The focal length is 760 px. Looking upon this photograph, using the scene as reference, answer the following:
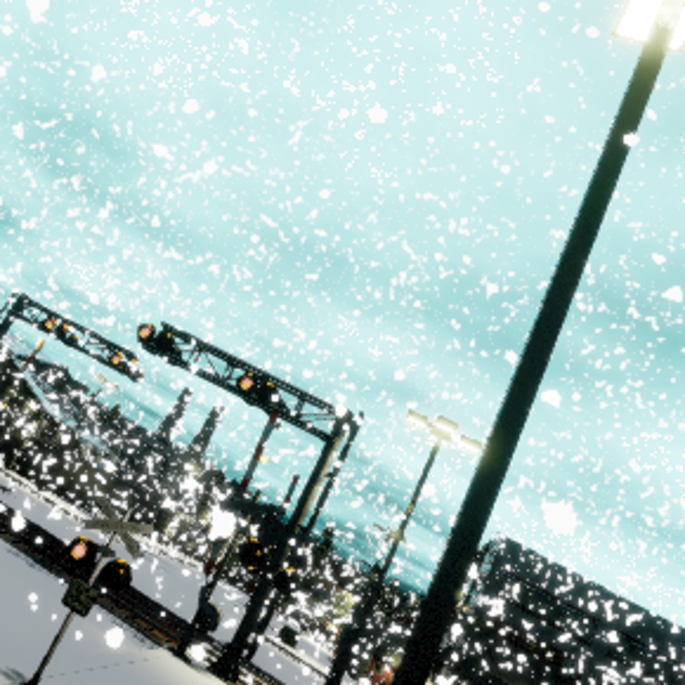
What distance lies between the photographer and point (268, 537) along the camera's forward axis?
78.1 feet

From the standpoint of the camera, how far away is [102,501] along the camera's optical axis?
1209 centimetres

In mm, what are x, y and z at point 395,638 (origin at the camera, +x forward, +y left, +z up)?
(71616, -3502, -24609)

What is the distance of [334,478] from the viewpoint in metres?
25.5

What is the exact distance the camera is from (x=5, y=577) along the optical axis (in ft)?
64.5

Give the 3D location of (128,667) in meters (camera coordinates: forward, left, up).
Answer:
(17.22, 4.83, -6.97)

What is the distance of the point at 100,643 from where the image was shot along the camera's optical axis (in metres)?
19.3

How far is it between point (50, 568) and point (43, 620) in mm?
8281

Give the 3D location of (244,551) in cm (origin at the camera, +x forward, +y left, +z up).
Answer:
(2353, 315, -603)

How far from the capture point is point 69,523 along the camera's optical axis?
49313 mm

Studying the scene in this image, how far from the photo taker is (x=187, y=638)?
74.8 ft

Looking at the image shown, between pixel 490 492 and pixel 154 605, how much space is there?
29257mm

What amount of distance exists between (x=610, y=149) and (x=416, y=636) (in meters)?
4.07

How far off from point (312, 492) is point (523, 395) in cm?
2025

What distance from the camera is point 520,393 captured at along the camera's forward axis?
594 cm

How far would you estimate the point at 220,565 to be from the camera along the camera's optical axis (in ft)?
77.4
